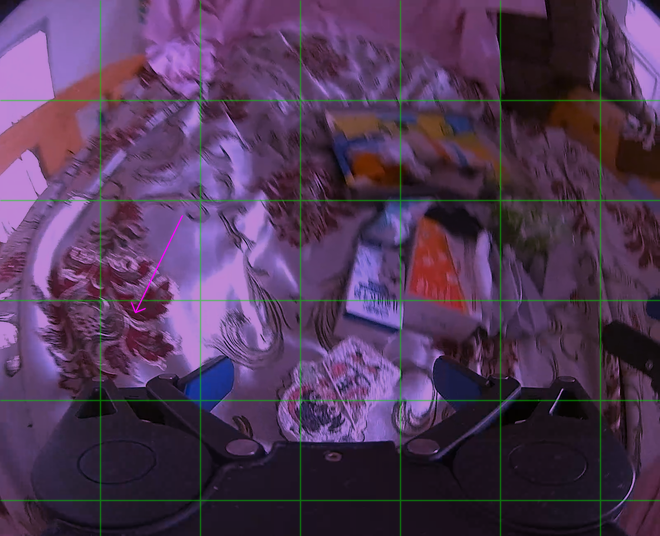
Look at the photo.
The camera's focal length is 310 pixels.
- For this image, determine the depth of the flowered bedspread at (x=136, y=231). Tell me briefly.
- Maybe 8.9 inches.
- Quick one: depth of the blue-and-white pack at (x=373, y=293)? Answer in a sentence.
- It's roughly 10.8 inches from the lens.
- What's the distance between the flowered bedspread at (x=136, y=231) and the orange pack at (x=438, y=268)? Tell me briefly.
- ~11.2 inches
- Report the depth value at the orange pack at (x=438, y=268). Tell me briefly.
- Roughly 11.6 inches from the viewpoint.
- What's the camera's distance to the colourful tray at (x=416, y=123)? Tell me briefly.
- Maybe 22.0 inches.
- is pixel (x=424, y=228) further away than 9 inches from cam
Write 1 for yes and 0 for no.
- 1
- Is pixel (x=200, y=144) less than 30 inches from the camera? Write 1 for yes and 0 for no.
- 1
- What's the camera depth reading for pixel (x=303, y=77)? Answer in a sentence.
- I'd say 21.5 inches.
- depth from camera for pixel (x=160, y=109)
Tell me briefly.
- Around 16.6 inches.
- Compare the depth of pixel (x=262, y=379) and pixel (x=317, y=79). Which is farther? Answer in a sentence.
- Pixel (x=317, y=79) is the more distant one.
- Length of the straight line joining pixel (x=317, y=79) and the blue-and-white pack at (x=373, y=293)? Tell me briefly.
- Somewhere around 21.1 inches.
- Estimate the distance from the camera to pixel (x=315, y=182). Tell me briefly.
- Estimated at 15.4 inches.
